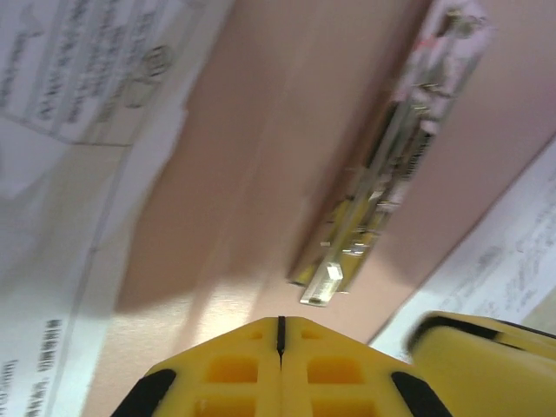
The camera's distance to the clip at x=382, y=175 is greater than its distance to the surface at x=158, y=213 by 2.9 cm.
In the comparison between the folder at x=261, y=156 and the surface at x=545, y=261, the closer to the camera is the folder at x=261, y=156.
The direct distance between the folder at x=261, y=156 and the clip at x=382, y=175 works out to 4.4 cm.
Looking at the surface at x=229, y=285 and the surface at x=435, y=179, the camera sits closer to the surface at x=229, y=285.
